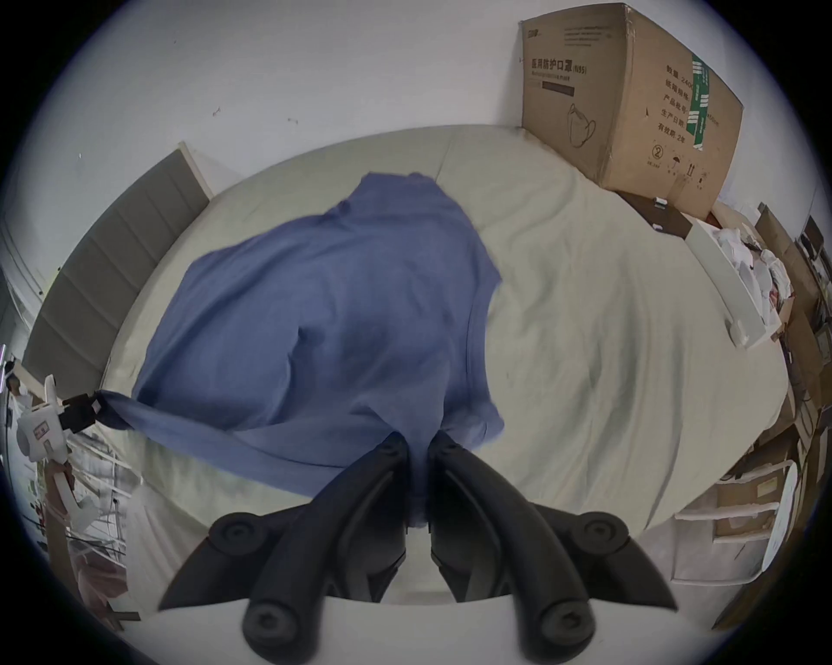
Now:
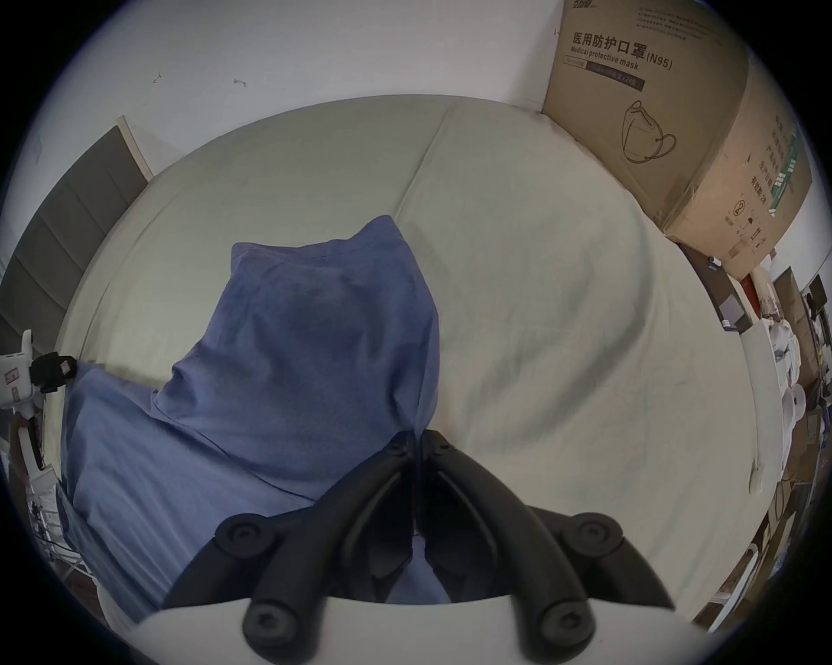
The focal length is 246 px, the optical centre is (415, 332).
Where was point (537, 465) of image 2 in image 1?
[503, 252]
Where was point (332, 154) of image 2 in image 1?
[389, 170]
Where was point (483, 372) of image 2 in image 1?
[475, 228]
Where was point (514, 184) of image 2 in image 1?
[490, 174]
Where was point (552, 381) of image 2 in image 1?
[505, 230]
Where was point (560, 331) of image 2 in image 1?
[509, 218]
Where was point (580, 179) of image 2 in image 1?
[535, 166]
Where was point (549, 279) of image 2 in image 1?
[504, 205]
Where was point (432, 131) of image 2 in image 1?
[444, 153]
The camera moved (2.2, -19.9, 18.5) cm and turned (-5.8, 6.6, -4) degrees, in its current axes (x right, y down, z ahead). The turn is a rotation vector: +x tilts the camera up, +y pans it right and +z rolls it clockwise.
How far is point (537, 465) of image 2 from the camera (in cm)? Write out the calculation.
Match in image 1: (503, 252)
Lens distortion: too large to triangulate
Depth ≈ 10.9 cm
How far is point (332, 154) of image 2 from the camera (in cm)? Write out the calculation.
Match in image 1: (389, 170)
Lens distortion: too large to triangulate
Depth ≈ 25.6 cm
